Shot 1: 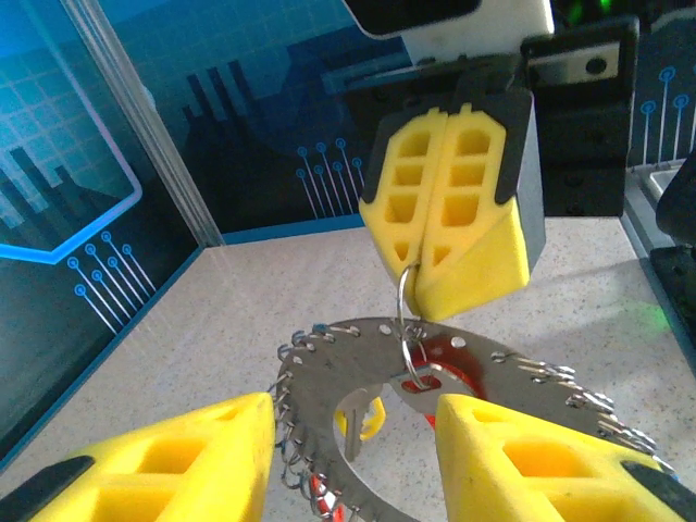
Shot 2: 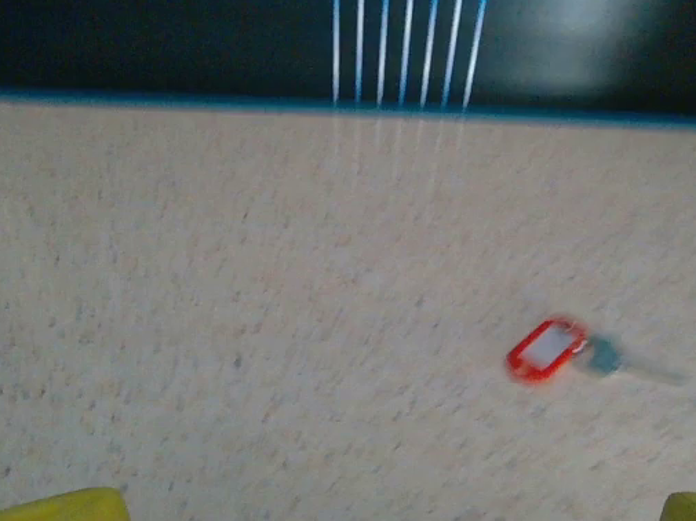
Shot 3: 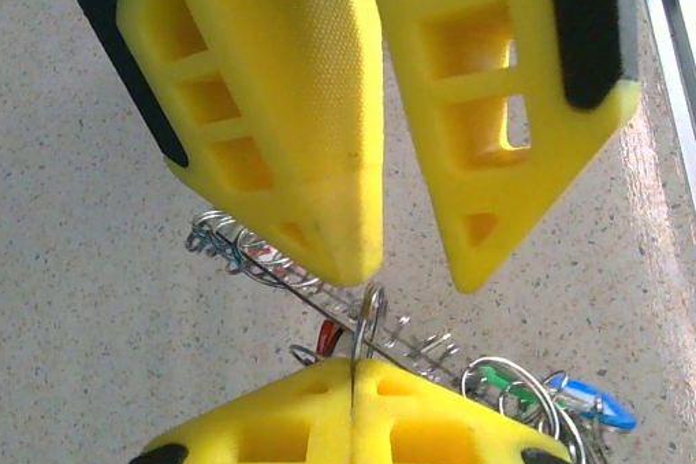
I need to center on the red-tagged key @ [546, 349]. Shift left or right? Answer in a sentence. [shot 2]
To center on the red-tagged key @ [546, 349], the arm must translate right.
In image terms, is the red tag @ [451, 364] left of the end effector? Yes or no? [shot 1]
No.
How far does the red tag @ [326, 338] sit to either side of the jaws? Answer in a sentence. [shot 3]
The side-to-side move that centers the gripper on the red tag @ [326, 338] is 17 millimetres left.
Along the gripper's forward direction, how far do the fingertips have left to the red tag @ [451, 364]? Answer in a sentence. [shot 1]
In the gripper's forward direction, the gap from the tips to the red tag @ [451, 364] measures 25 millimetres.
